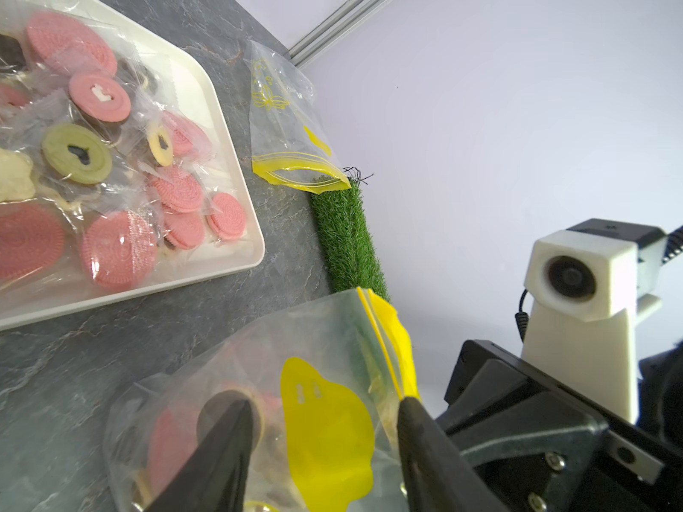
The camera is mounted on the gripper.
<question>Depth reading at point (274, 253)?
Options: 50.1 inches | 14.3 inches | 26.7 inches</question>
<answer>14.3 inches</answer>
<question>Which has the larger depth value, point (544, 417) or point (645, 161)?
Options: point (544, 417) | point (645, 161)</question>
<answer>point (645, 161)</answer>
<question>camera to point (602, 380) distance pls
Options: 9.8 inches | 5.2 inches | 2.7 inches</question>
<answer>5.2 inches</answer>
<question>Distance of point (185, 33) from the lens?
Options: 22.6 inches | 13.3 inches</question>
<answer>13.3 inches</answer>
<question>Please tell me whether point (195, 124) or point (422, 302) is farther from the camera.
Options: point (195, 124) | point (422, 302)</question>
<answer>point (422, 302)</answer>
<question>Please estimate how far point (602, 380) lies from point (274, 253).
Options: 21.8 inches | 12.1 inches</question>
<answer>12.1 inches</answer>
